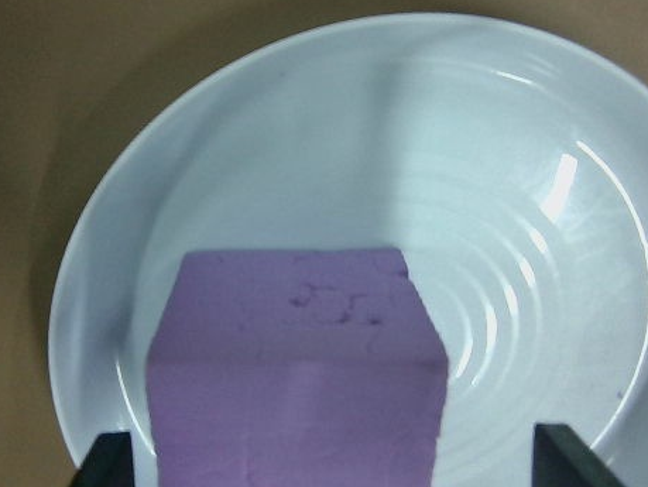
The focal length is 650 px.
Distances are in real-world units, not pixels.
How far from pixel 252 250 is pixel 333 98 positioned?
48 mm

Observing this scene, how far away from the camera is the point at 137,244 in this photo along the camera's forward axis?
17.6 cm

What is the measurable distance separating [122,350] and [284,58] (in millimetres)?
96

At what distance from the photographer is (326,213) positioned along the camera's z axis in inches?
7.15

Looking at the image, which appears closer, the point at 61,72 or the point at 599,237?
the point at 61,72

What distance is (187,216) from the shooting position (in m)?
0.176

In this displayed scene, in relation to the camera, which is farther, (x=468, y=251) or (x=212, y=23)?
(x=468, y=251)

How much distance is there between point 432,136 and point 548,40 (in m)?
0.036

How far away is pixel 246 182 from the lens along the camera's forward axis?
175mm

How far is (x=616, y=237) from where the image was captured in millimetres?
191

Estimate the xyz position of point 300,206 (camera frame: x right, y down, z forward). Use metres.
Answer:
(-0.007, -0.010, 0.180)

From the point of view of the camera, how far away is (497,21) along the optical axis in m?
0.156

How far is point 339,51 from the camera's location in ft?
0.522

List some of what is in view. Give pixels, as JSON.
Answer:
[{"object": "purple block", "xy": [298, 404]}]

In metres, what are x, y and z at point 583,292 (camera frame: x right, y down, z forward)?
(0.075, 0.014, 0.196)

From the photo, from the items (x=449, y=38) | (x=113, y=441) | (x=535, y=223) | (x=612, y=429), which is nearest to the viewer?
(x=113, y=441)

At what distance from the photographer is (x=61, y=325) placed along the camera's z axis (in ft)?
0.568

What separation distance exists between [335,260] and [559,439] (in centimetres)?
7.1
